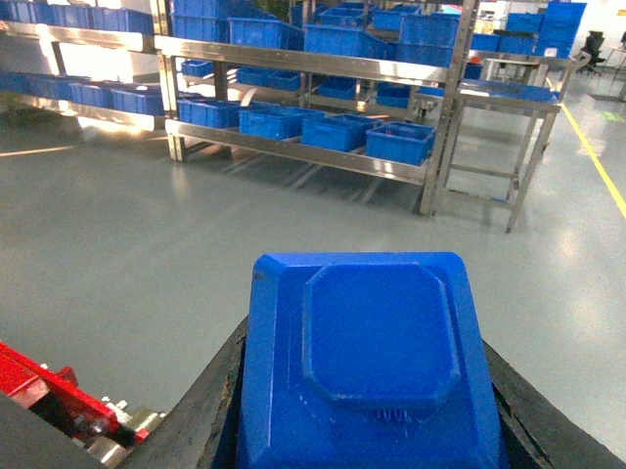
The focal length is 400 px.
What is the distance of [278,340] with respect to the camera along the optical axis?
70 mm

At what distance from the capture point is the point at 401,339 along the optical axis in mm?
68

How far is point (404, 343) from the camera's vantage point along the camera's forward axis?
0.068 metres

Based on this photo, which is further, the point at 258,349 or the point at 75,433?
the point at 75,433

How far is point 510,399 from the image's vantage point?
2.73 inches

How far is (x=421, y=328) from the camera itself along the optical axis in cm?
7.0

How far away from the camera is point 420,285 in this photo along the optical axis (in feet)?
0.242

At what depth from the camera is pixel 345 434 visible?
0.206 ft

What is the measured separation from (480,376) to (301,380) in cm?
3.1

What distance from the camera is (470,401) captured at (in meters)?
0.066

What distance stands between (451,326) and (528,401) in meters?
0.019

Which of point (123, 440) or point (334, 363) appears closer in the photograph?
point (334, 363)

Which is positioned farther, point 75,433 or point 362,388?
point 75,433

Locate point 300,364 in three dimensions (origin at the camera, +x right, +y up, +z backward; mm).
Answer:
(-4, -20, -67)

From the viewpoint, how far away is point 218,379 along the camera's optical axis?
2.85 inches

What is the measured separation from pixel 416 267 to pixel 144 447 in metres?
0.056

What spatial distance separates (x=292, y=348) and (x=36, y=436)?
1.393ft

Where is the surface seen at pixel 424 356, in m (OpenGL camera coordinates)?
(0.017, -0.019, -0.067)

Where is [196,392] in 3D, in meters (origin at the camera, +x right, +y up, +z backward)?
(-0.023, -0.026, -0.070)
